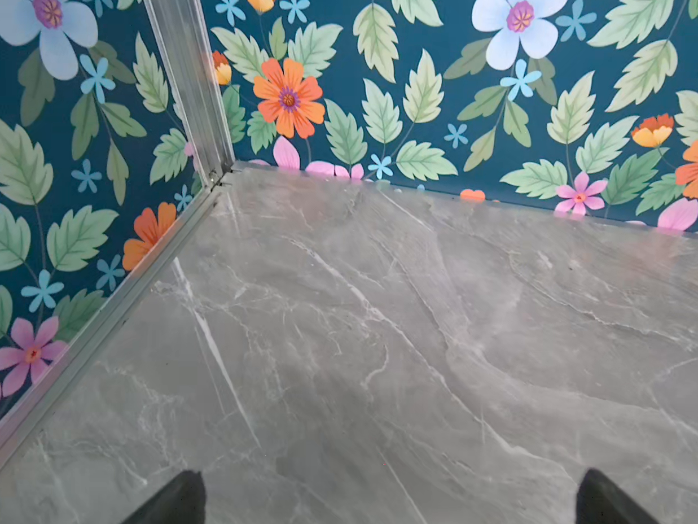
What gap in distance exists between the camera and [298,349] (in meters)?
0.316

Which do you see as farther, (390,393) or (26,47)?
(26,47)

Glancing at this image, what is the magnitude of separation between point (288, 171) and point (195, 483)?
0.441m

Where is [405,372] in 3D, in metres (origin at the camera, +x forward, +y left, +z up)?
(0.297, -0.046, -0.083)

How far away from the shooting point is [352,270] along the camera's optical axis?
0.378m

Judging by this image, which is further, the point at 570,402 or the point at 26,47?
the point at 26,47

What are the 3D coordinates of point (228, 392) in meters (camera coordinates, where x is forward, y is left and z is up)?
(0.293, 0.087, -0.091)

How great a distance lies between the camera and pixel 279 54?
44.6 cm

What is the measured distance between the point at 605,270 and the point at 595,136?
144 millimetres

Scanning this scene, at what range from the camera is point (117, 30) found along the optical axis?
0.384 metres

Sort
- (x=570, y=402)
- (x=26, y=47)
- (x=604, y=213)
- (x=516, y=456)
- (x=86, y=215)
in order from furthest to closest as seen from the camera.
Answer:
(x=604, y=213), (x=86, y=215), (x=26, y=47), (x=570, y=402), (x=516, y=456)

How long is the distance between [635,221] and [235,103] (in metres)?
0.523

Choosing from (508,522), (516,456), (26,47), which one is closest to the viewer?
(508,522)

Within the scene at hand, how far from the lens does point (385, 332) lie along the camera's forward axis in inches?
12.76

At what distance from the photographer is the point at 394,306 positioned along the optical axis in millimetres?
344

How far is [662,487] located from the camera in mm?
227

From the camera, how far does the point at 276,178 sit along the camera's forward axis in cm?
49.3

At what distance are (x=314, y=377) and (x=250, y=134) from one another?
1.109ft

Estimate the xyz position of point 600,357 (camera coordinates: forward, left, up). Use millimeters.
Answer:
(298, -217, -77)

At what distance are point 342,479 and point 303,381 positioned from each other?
0.245ft

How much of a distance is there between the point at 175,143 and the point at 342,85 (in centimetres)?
20.0

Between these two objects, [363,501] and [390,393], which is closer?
[363,501]

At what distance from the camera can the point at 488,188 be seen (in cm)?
47.2
